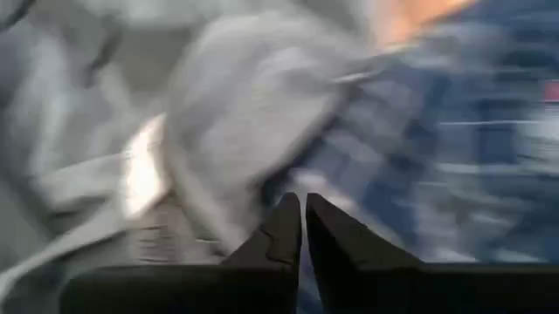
**Camera-wise, point (328, 210) or point (79, 132), which is closer?**
point (328, 210)

**Has point (421, 173) got more than 3.9 inches of space between it and the camera? (Y/N)**
Y.

**How far away does point (85, 252) sit from the point where this was shot, in inches? Digits only.**
5.7

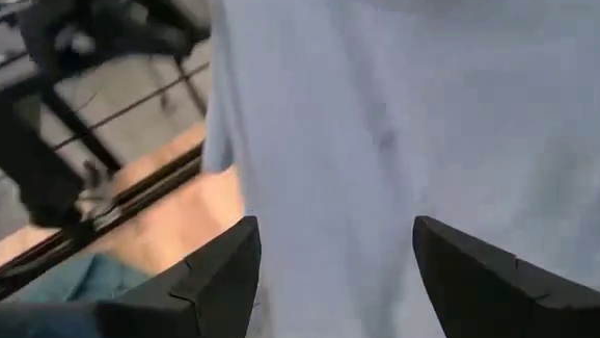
**Camera-wise, point (164, 40) or point (153, 169), which is closer?**
point (164, 40)

**Has point (125, 238) got more than 10 inches of space between it and the camera? (Y/N)**
Y.

**How far away does point (101, 23) sit from the point where this was shot, in inches? Digits only.**
11.6

